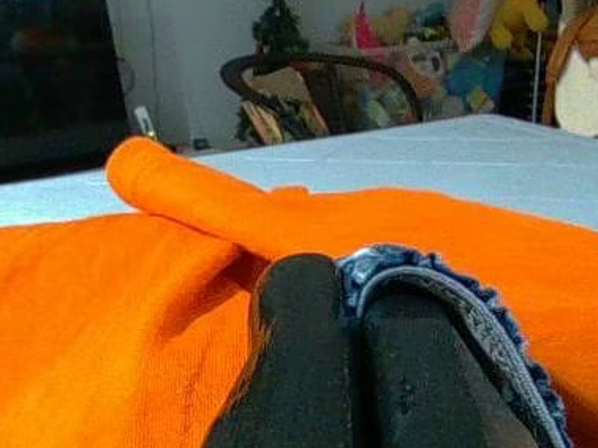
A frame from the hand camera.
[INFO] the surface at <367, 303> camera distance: 0.082 meters.
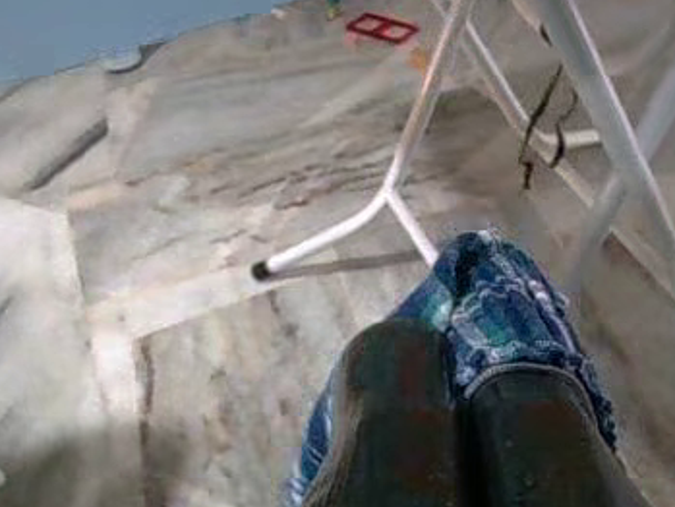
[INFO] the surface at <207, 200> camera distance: 1.320 meters.
